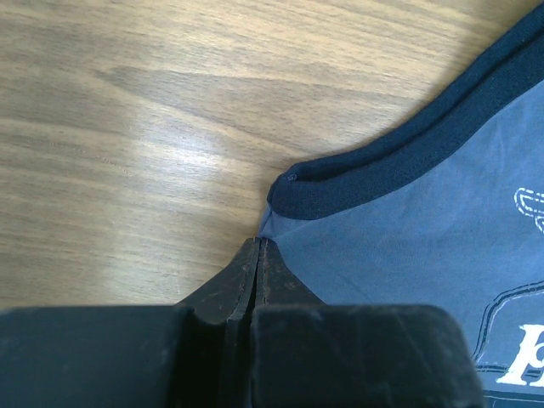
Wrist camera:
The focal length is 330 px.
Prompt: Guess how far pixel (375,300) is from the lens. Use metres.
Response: approximately 0.168 metres

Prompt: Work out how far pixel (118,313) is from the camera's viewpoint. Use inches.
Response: approximately 1.3 inches

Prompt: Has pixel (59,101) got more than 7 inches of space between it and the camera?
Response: nope

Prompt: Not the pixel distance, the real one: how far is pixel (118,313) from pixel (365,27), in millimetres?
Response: approximately 147 millimetres

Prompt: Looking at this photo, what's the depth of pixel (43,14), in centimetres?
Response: approximately 12.9 centimetres

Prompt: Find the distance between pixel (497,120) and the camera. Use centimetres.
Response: approximately 14.9 centimetres

